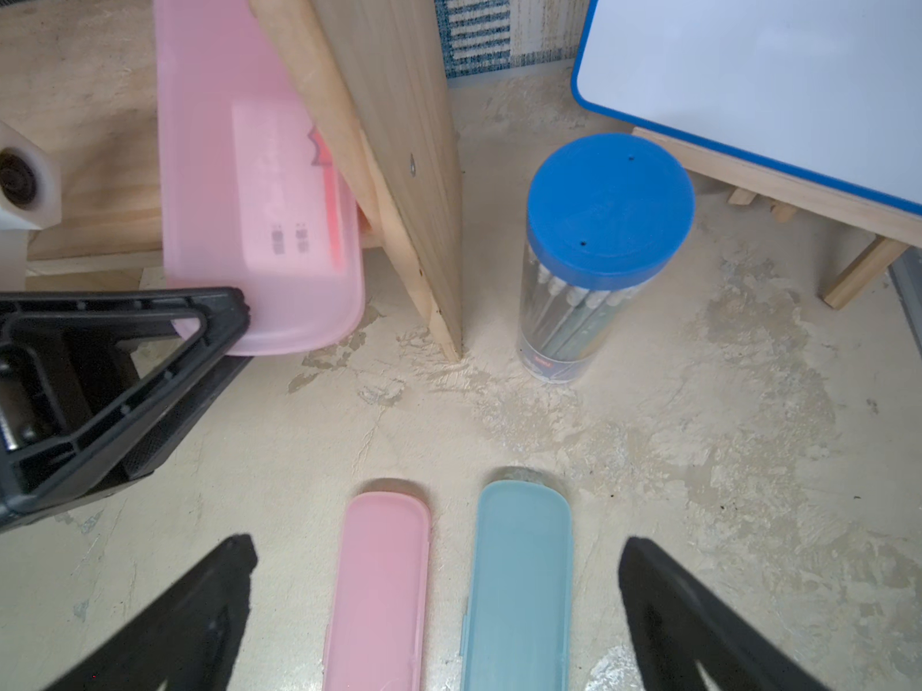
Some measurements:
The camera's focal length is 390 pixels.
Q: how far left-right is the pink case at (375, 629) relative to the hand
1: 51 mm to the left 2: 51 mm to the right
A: 1
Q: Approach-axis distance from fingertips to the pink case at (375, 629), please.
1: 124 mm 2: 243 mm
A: 1
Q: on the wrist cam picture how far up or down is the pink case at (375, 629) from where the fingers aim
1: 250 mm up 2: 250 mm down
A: 2
